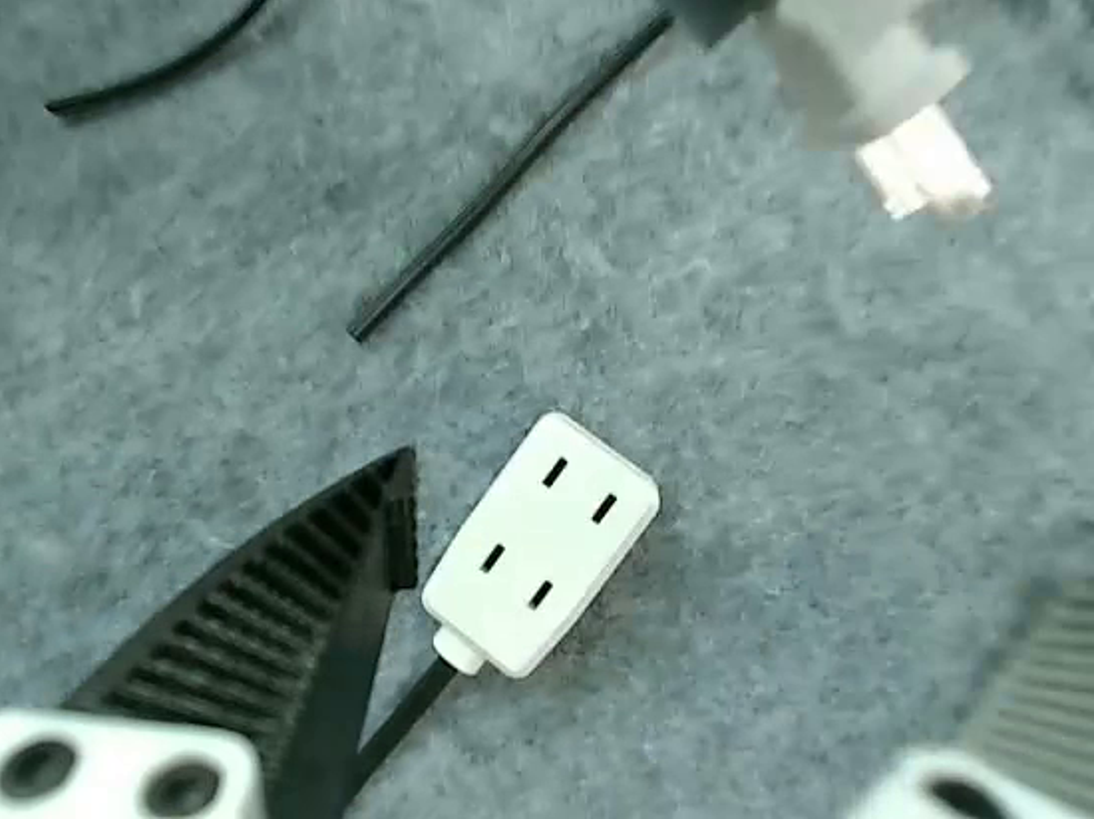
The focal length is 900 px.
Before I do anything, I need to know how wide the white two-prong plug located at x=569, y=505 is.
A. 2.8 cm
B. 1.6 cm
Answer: A
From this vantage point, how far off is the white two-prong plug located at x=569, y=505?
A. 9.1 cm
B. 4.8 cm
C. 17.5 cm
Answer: C
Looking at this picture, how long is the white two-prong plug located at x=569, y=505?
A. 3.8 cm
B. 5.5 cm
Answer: B
